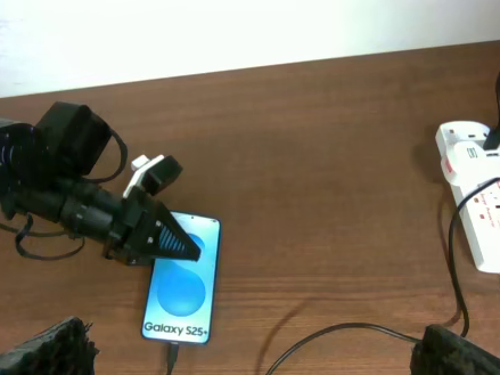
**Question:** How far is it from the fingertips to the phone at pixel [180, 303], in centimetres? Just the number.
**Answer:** 34.3

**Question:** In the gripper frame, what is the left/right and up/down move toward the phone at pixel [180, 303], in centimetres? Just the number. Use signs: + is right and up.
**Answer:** [-8.8, -20.5]

